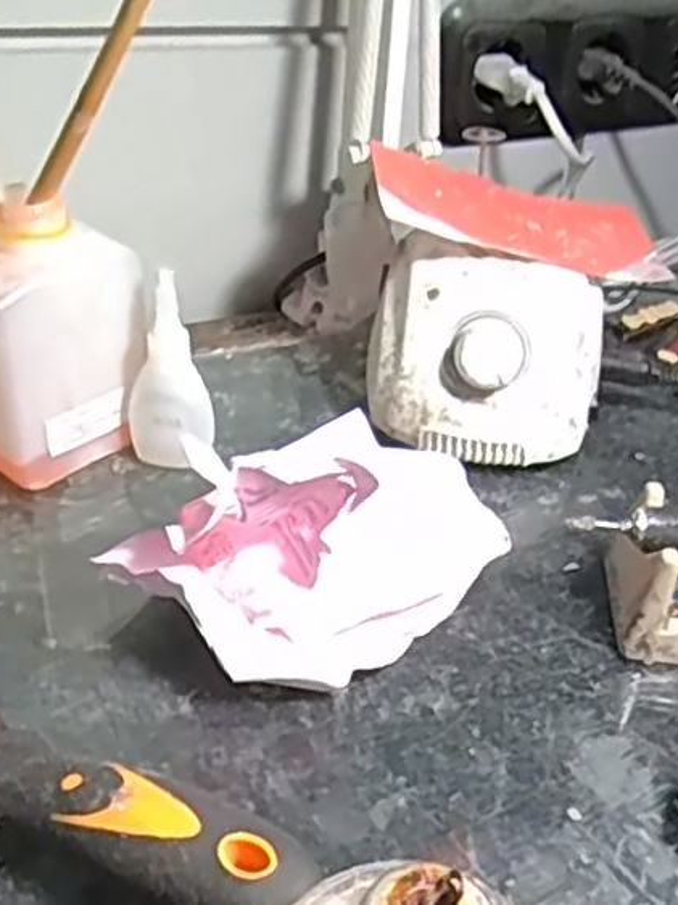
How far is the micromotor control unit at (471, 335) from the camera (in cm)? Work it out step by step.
Opposite edges: (370, 329), (599, 386)
True size ≈ 11.1 cm
Size in pixels = √((599 - 370)² + (386 - 329)²) = 236 px
Focal length ≈ 1010 px
Distance from the camera = focal length · true size / size in pixels = 1010 · 11.1 / 236 = 47.5 cm
